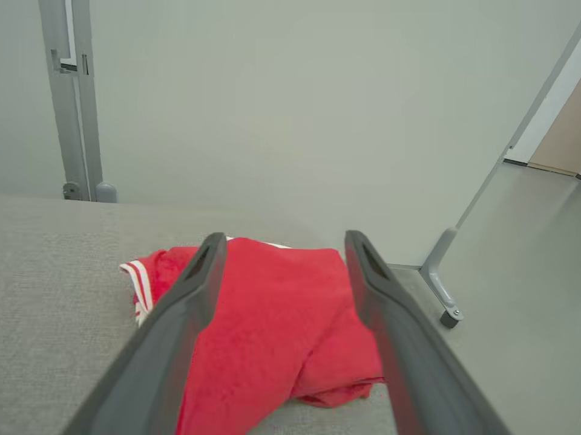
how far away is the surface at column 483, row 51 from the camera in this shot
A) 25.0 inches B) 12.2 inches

A

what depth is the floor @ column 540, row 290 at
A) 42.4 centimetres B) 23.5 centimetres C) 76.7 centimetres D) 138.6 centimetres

D

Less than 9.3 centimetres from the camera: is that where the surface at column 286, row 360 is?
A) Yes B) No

B

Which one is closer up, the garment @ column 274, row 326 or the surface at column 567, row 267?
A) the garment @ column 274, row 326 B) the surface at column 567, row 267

A

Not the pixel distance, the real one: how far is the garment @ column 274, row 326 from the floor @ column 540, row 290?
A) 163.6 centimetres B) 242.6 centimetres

A

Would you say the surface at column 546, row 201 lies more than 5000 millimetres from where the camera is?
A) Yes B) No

B

